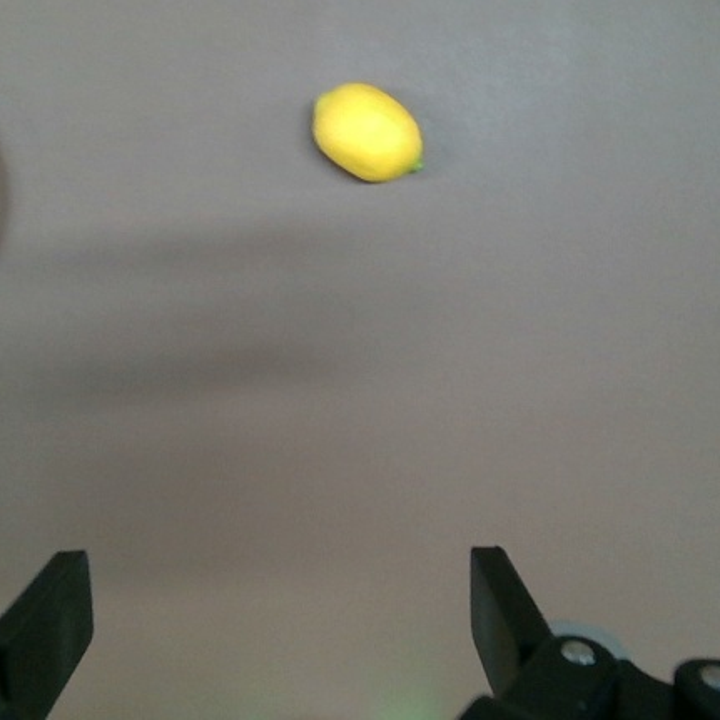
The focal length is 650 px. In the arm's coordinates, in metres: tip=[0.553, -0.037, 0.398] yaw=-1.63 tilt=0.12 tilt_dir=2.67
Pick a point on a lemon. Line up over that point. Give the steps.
Lemon: pixel (371, 136)
Spot straight below the gripper: (330, 286)
Offset right in the image ≈ 0.032 m
Offset up in the image ≈ 0.119 m
Image right, in the arm's axes = (cos(yaw), sin(yaw)) = (cos(-1.63), sin(-1.63)) = (-0.059, -0.998)
Image up, in the arm's axes = (-sin(yaw), cos(yaw)) = (0.998, -0.059)
Move = offset right × image right + offset up × image up = 0.032 × (-0.059, -0.998) + 0.119 × (0.998, -0.059) = (0.117, -0.039) m
New position = tip + move = (0.553, -0.037) + (0.117, -0.039) = (0.670, -0.076) m
Length of the move = √(0.117² + (-0.039)²) = 0.123 m
Already lined up (within 0.02 m)? 0.123 ≥ 0.02, so no
